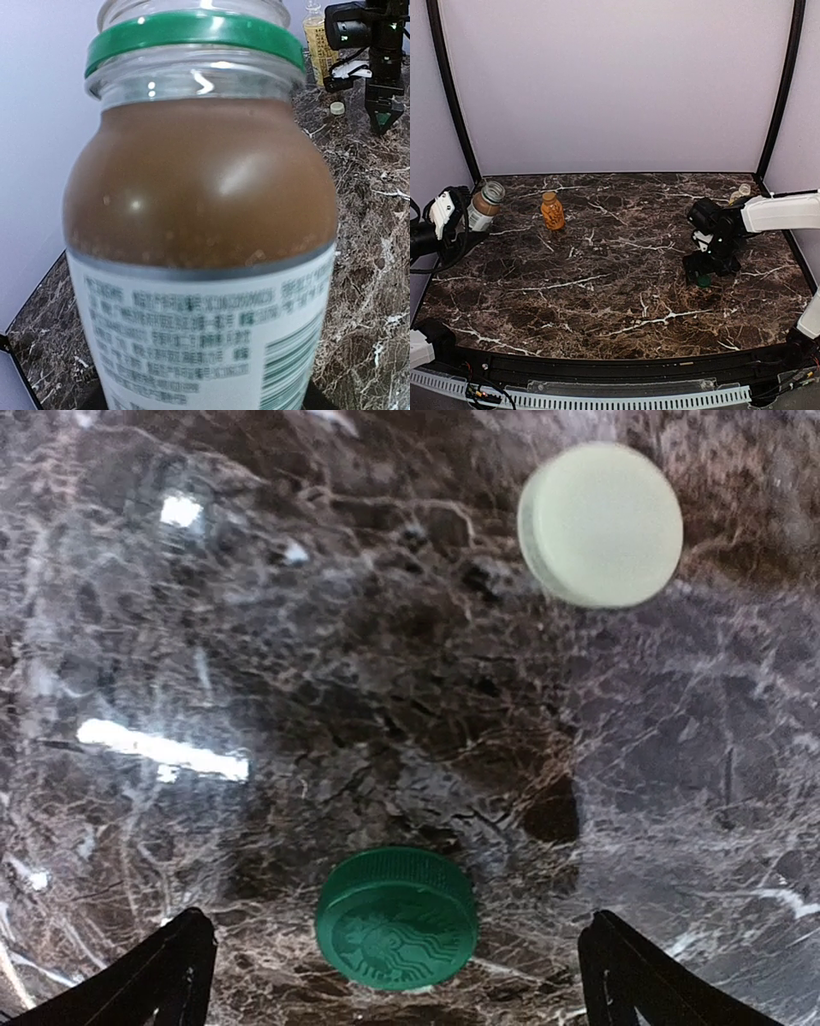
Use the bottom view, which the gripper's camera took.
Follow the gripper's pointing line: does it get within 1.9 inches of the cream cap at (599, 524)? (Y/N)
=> N
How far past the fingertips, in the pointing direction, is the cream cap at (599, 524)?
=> 1.6 centimetres
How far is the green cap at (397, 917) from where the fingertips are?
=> 0.8 centimetres
